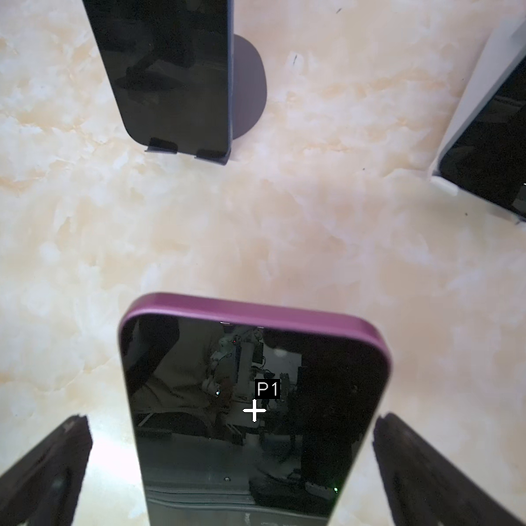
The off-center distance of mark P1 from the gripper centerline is 8 millimeters to the right.
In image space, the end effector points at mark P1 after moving up.
